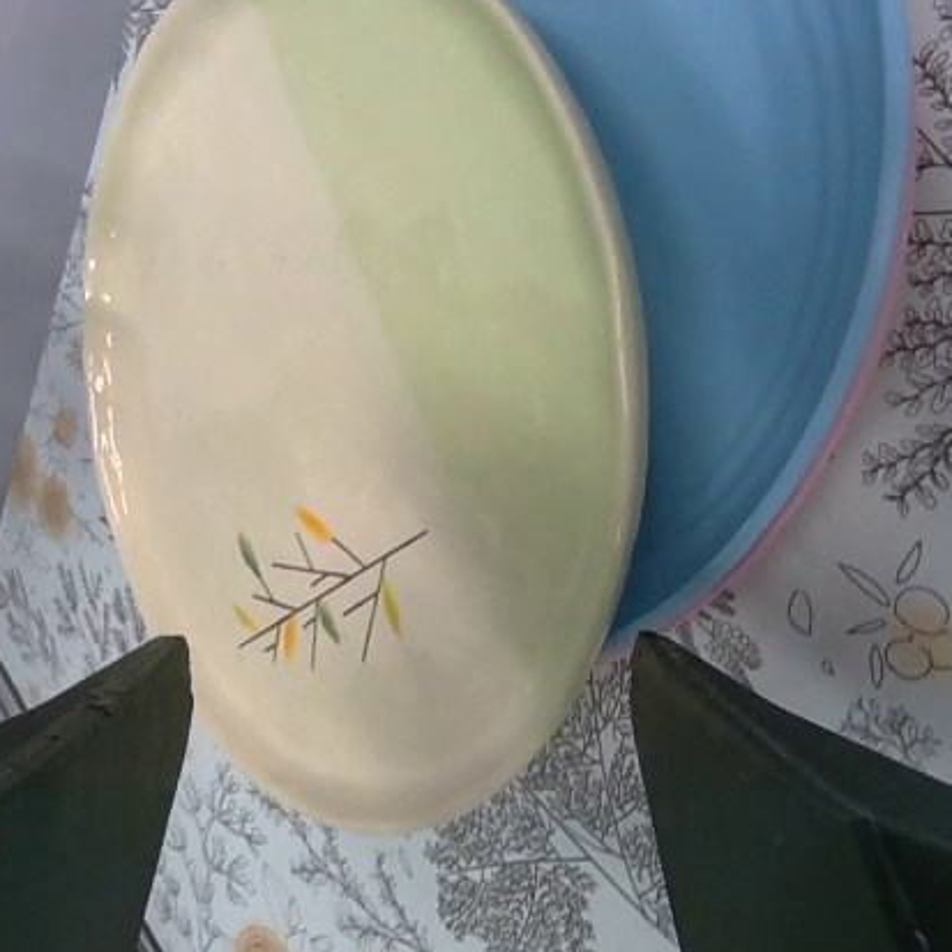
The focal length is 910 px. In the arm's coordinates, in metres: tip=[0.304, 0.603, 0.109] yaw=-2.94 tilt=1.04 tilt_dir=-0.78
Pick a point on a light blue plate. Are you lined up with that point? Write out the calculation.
Light blue plate: pixel (743, 100)
Spot straight below the gripper: (535, 634)
Offset right in the image ≈ 0.027 m
Offset up in the image ≈ 0.100 m
Image right, in the arm's axes = (cos(yaw), sin(yaw)) = (cos(-2.94), sin(-2.94)) = (-0.980, -0.200)
Image up, in the arm's axes = (-sin(yaw), cos(yaw)) = (0.200, -0.980)
Move = offset right · image right + offset up · image up = 0.027 · (-0.980, -0.200) + 0.100 · (0.200, -0.980) = (-0.006, -0.103) m
New position = tip + move = (0.304, 0.603) + (-0.006, -0.103) = (0.298, 0.500) m
Length of the move = √((-0.006)² + (-0.103)²) = 0.103 m
Lined up (within 0.02 m)? 0.103 ≥ 0.02, so no
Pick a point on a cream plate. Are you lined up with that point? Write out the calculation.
Cream plate: pixel (363, 342)
Spot straight below the gripper: (535, 634)
Offset right in the image ≈ -0.046 m
Offset up in the image ≈ 0.059 m
Image right, in the arm's axes = (cos(yaw), sin(yaw)) = (cos(-2.94), sin(-2.94)) = (-0.980, -0.200)
Image up, in the arm's axes = (-sin(yaw), cos(yaw)) = (0.200, -0.980)
Move = offset right · image right + offset up · image up = -0.046 · (-0.980, -0.200) + 0.059 · (0.200, -0.980) = (0.057, -0.049) m
New position = tip + move = (0.304, 0.603) + (0.057, -0.049) = (0.361, 0.554) m
Length of the move = √(0.057² + (-0.049)²) = 0.075 m
Lined up (within 0.02 m)? 0.075 ≥ 0.02, so no
